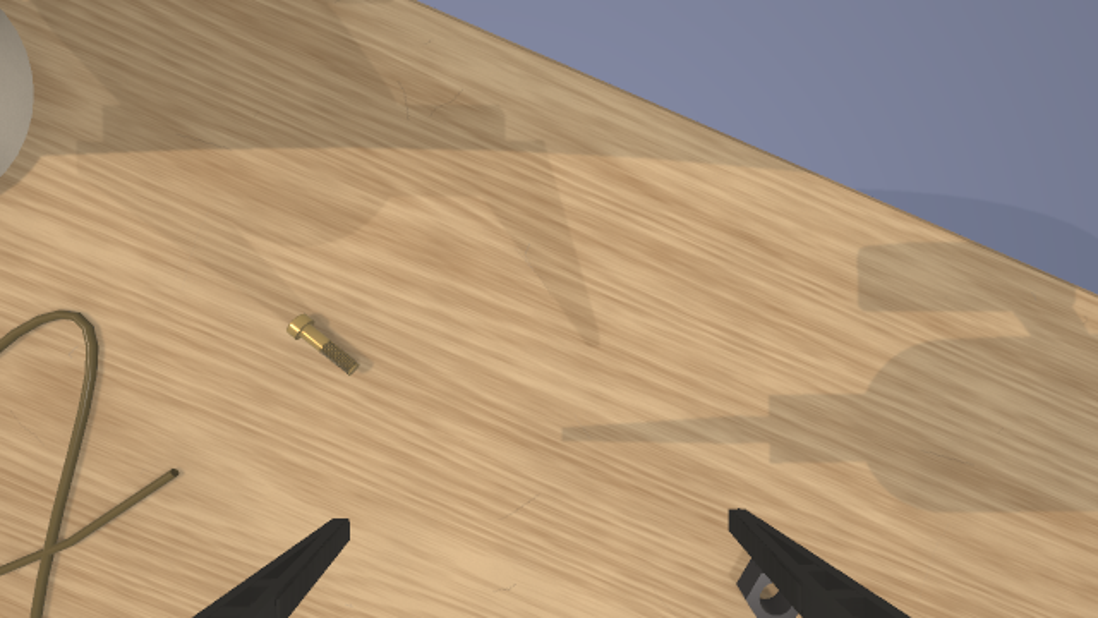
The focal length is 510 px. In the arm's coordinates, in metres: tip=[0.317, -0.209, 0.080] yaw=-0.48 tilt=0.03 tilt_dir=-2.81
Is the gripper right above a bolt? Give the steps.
Bolt: pixel (321, 342)
Where the gripper would land: (543, 430)
Gap right in the image ≈ -0.080 m
Gap up in the image ≈ 0.035 m
Image right, in the arm's axes = (cos(yaw), sin(yaw)) = (cos(-0.48), sin(-0.48)) = (0.887, -0.462)
Image up, in the arm's axes = (-sin(yaw), cos(yaw)) = (0.462, 0.887)
Move = gap right × image right + gap up × image up = -0.080 × (0.887, -0.462) + 0.035 × (0.462, 0.887) = (-0.055, 0.068) m
New position = tip + move = (0.317, -0.209) + (-0.055, 0.068) = (0.262, -0.141) m
Length of the move = √((-0.055)² + 0.068²) = 0.087 m
Lined up (within 0.02 m)? 0.087 ≥ 0.02, so no
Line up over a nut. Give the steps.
Nut: pixel (752, 589)
Where the gripper would land: (543, 430)
Gap right in the image ≈ 0.076 m
Gap up in the image ≈ -0.056 m
Image right, in the arm's axes = (cos(yaw), sin(yaw)) = (cos(-0.48), sin(-0.48)) = (0.887, -0.462)
Image up, in the arm's axes = (-sin(yaw), cos(yaw)) = (0.462, 0.887)
Move = gap right × image right + gap up × image up = 0.076 × (0.887, -0.462) + (-0.056) × (0.462, 0.887) = (0.042, -0.085) m
New position = tip + move = (0.317, -0.209) + (0.042, -0.085) = (0.359, -0.294) m
Length of the move = √(0.042² + (-0.085)²) = 0.095 m
Lined up to begin with (within 0.02 m)? 0.095 ≥ 0.02, so no
